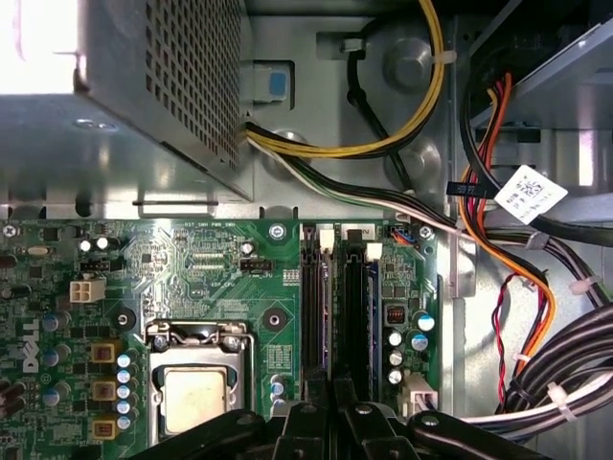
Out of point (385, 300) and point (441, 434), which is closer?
point (441, 434)

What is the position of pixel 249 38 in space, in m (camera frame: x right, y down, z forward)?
(-0.027, -0.095, 0.184)

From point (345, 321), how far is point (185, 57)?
0.126 m

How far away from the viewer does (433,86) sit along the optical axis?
0.491ft

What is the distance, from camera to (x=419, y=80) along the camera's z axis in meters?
0.196

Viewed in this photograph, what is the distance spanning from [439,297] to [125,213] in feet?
0.539

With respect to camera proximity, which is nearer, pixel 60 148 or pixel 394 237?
pixel 60 148

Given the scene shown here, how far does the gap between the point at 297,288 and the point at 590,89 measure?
0.474 ft

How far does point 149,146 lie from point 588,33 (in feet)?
0.418

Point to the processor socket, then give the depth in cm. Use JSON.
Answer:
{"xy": [196, 393], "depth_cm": 18.0}

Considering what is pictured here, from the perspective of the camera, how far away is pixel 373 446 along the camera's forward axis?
85 mm

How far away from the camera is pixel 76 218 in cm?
18.8

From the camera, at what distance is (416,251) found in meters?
0.186

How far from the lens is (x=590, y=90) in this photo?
0.466 ft

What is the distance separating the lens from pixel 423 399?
16.4 centimetres

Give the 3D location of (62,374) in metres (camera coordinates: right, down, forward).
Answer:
(-0.119, 0.069, 0.186)

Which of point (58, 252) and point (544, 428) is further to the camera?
point (58, 252)

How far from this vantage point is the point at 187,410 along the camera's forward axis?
0.180 meters
